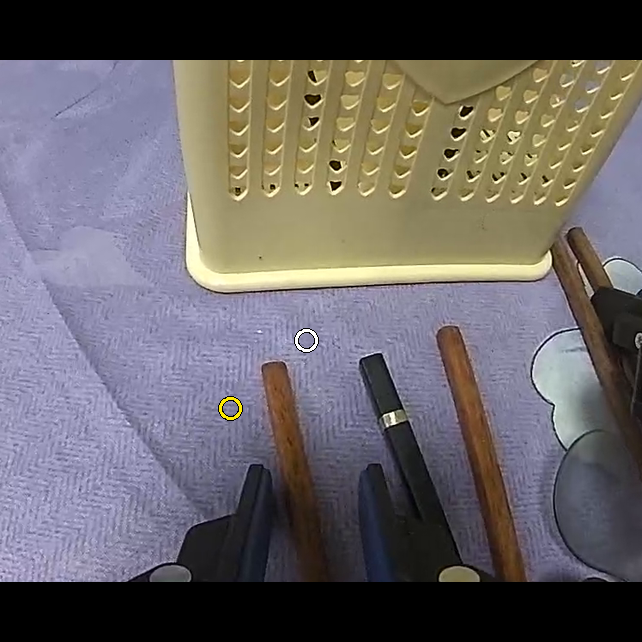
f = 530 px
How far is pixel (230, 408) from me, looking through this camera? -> 0.140 m
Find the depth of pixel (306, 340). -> 0.157 m
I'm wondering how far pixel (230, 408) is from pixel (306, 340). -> 0.032 m
